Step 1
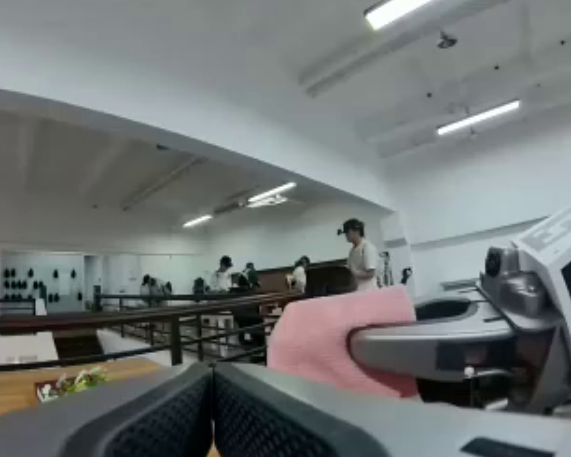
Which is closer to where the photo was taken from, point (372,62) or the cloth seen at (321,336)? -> The cloth seen at (321,336)
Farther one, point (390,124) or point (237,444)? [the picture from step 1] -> Point (390,124)
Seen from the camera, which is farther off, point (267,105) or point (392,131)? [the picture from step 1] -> Point (392,131)
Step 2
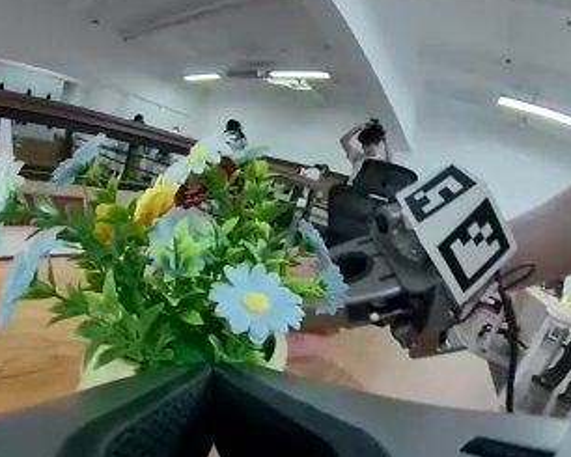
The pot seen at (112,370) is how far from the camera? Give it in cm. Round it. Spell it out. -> Eleven centimetres
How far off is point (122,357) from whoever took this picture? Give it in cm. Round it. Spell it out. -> Eleven centimetres
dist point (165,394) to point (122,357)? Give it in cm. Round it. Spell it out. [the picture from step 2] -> Six centimetres
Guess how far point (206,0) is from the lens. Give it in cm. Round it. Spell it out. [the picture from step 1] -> Two hundred twenty-three centimetres
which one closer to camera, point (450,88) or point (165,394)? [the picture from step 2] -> Point (165,394)
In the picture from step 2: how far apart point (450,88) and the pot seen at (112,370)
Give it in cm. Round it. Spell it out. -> Five hundred eighty-nine centimetres
